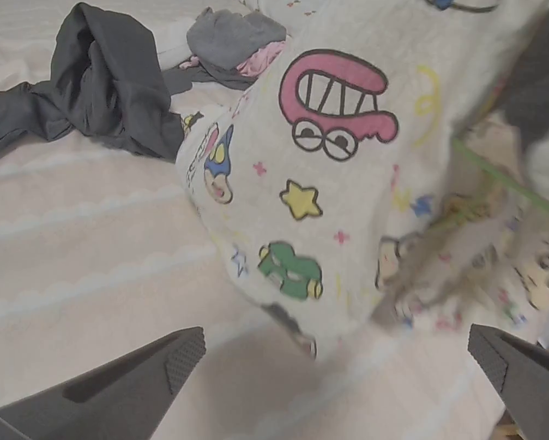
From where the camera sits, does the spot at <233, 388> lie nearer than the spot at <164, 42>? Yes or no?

Yes.

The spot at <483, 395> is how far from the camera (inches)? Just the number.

8.4

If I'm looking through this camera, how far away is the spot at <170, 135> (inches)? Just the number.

12.8

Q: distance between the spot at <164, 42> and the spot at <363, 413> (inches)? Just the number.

22.6

